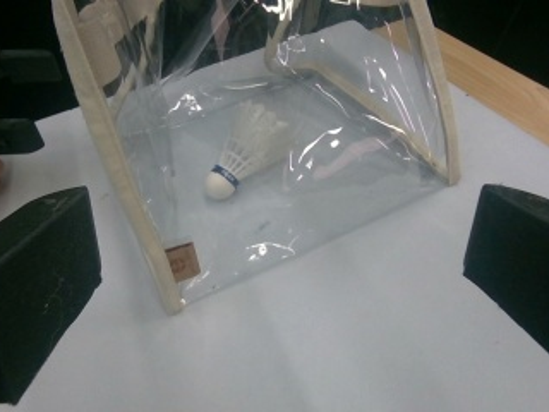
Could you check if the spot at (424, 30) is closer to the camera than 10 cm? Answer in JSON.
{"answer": false}

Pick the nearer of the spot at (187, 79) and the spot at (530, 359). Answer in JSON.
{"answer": "spot at (530, 359)"}

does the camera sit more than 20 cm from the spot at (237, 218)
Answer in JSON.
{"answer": true}

